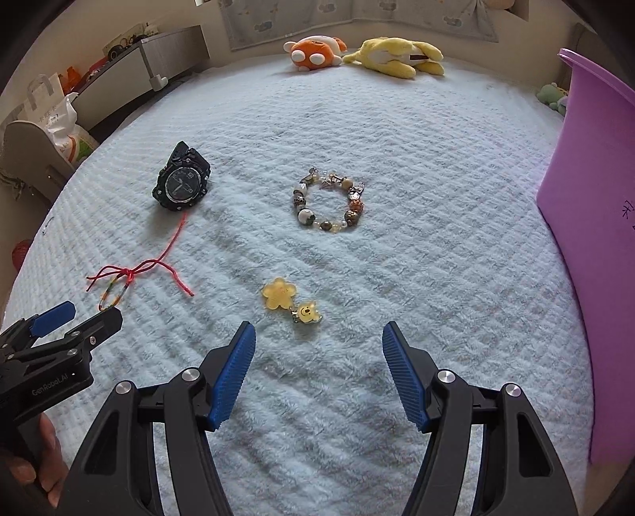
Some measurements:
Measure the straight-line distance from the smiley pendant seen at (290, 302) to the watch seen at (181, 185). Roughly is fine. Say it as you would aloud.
one hundred sixty-eight millimetres
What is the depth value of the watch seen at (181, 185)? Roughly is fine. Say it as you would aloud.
two hundred three millimetres
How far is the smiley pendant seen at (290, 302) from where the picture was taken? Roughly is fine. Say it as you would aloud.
one hundred forty-six millimetres
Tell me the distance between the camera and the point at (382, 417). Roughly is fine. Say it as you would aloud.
one hundred nine millimetres
